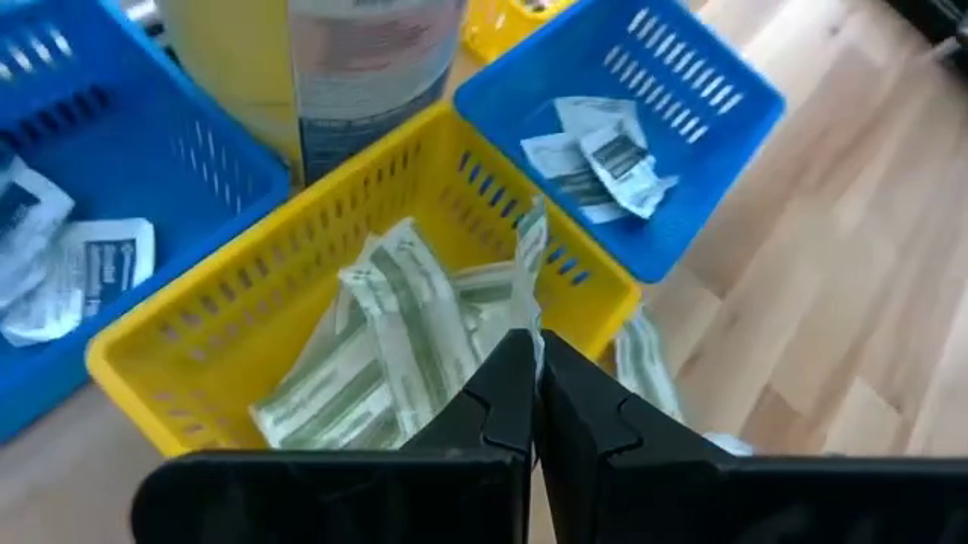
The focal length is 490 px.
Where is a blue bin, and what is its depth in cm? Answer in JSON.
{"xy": [623, 47], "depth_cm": 28.8}
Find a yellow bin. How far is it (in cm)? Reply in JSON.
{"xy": [197, 354], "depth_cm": 17.8}
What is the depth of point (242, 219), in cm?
16.0
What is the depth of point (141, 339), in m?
0.148
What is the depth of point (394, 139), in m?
0.185
